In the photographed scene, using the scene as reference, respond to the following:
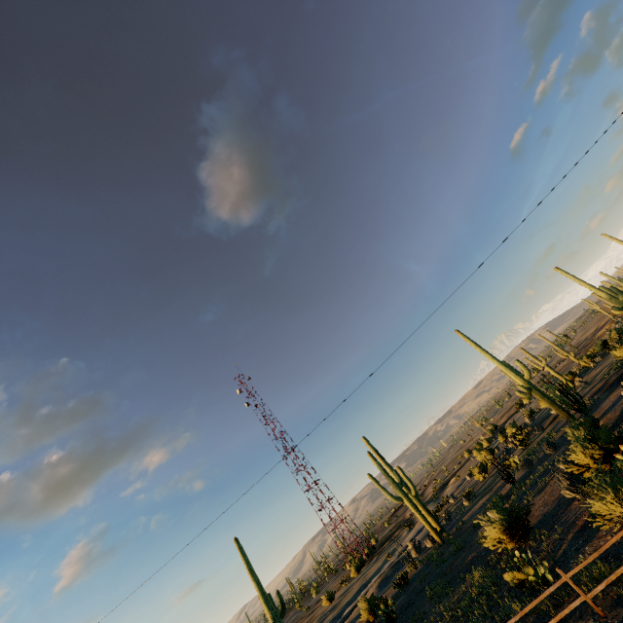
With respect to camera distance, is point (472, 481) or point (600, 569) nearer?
point (600, 569)

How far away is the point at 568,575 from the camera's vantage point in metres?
7.19

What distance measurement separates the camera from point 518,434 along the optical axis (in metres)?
37.5

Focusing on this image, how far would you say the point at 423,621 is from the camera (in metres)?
14.9

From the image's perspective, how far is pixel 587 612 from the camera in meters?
7.32

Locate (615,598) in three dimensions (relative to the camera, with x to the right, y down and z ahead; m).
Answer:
(6.84, 6.45, 7.01)

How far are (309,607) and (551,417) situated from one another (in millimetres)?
76384

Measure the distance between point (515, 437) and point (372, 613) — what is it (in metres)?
30.3

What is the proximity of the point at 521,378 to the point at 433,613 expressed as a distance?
56.5ft

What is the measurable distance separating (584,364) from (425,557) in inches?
1547

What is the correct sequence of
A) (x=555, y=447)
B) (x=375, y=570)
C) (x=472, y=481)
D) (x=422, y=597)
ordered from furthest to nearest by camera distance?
(x=375, y=570)
(x=472, y=481)
(x=555, y=447)
(x=422, y=597)

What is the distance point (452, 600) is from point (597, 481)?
9.64m

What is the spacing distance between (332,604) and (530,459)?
157 ft

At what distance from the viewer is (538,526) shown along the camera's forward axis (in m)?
13.6

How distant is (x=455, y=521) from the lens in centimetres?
2739

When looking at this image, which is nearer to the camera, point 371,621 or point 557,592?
point 557,592

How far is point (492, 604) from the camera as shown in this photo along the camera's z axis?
11273mm

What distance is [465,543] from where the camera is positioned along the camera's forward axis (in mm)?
19922

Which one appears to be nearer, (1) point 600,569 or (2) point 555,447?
(1) point 600,569

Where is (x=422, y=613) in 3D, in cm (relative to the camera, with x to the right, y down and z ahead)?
(550, 1490, 1536)

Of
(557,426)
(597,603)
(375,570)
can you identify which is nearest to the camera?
(597,603)

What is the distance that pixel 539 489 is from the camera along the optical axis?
17.6m

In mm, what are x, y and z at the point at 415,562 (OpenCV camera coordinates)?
(7811, 18885, 23469)
